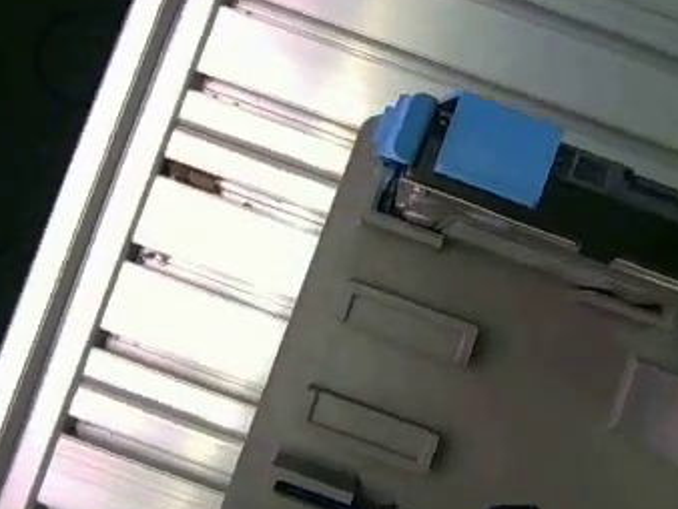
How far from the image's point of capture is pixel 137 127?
0.360 meters

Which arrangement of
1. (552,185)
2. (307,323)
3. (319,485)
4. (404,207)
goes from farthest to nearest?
1. (307,323)
2. (319,485)
3. (404,207)
4. (552,185)

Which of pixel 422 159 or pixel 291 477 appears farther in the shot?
pixel 291 477

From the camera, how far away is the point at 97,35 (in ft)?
3.925

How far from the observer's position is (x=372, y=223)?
0.303m

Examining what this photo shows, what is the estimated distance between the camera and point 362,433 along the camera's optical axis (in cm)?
32.8

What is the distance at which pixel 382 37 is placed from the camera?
0.345 meters

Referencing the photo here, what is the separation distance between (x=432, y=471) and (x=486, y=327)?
2.53 inches

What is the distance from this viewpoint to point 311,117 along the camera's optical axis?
348 mm

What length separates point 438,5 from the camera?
13.55 inches

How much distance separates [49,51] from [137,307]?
38.22 inches

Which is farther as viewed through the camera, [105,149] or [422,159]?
[105,149]

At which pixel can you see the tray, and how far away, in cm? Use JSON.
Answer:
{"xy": [460, 389], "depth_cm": 33.2}

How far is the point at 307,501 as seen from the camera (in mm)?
313

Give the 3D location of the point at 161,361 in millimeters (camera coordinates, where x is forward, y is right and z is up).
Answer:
(353, -76, -46)

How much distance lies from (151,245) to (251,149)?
6.0cm

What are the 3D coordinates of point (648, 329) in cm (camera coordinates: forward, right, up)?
(32.8, 13.1, -3.2)

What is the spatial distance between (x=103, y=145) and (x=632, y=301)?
229 mm
